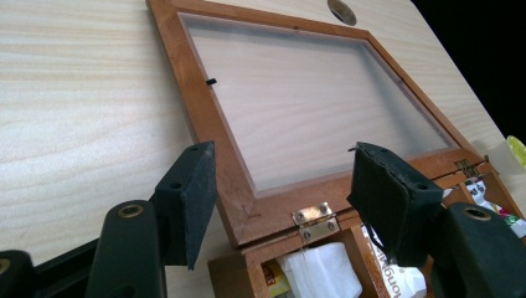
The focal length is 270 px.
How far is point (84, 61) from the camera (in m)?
0.167
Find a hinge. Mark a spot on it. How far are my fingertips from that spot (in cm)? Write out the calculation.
Where the fingertips would meet: at (285, 166), depth ≈ 11.4 cm
Hinge: at (314, 219), depth ≈ 13.4 cm
Forward = object depth − fingertip depth = 13.4 − 11.4 = 2.0 cm
Right of the fingertips ≈ 1.6 cm
Down from the fingertips ≈ 2.7 cm
Straight-line distance = √(forward² + right² + down²) = √(2.0² + 1.6² + 2.7²) = 3.7 cm
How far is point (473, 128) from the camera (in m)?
0.390
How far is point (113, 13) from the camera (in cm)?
19.3
